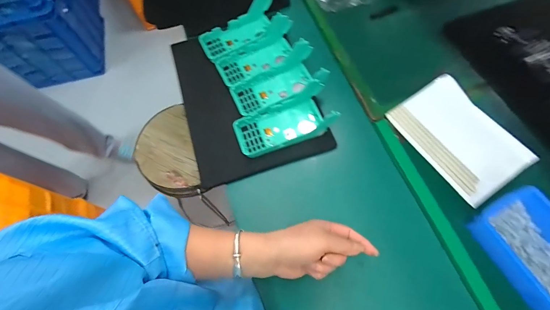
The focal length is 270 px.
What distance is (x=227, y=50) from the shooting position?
1.882 ft

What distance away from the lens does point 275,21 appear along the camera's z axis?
0.535 metres

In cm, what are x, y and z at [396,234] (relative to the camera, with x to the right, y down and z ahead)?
(21.0, 13.8, 46.4)

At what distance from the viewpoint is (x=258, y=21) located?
0.593 meters

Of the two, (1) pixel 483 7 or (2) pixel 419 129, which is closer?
(2) pixel 419 129

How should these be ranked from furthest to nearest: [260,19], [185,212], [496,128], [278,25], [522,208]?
[185,212] → [260,19] → [278,25] → [496,128] → [522,208]

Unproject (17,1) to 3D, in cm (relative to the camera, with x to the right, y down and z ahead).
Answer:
(-103.9, -61.8, 108.5)

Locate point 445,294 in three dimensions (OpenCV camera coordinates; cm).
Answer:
(25.1, 20.6, 39.6)

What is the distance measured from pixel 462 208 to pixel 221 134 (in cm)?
41.2

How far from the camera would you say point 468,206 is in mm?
415

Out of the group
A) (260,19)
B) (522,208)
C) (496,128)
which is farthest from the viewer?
(260,19)

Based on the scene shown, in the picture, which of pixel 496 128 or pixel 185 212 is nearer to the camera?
pixel 496 128

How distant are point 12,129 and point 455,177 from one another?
1164 millimetres

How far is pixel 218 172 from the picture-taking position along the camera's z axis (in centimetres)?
46.4

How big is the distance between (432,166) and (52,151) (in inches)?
49.25

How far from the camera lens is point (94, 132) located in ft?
3.699

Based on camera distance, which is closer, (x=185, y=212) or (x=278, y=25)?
(x=278, y=25)

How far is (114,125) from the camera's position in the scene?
65.95 inches

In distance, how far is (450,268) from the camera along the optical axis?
0.402 metres

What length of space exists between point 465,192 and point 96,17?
1.979m

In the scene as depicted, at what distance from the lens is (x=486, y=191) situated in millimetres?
424

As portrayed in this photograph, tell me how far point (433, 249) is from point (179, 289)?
38.0cm

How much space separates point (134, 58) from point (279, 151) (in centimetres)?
148.4
